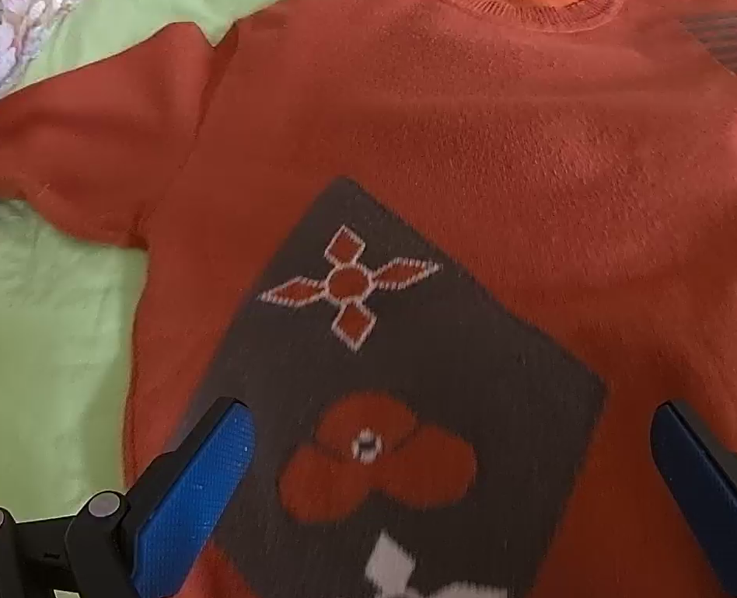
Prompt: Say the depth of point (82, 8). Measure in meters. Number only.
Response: 0.413

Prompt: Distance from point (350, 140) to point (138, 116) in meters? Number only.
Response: 0.164

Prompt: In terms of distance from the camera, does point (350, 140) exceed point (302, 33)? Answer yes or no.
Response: no

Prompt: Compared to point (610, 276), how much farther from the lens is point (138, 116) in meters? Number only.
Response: 0.105

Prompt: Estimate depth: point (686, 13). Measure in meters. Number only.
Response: 0.243

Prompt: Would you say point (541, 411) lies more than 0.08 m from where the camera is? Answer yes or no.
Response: yes

